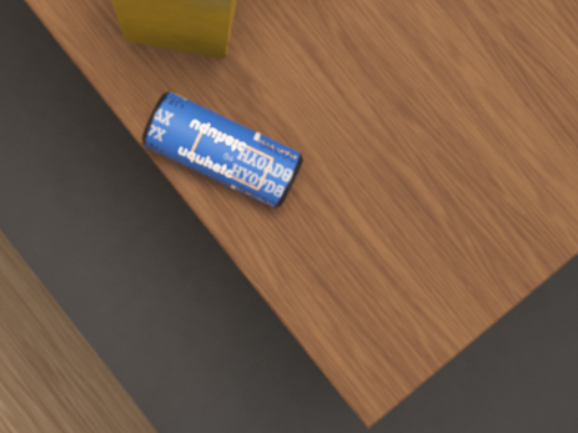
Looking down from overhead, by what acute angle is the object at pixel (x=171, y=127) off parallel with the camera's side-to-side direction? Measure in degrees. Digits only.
25
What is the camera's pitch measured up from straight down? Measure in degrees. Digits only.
6
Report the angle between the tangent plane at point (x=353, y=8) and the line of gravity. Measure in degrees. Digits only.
90
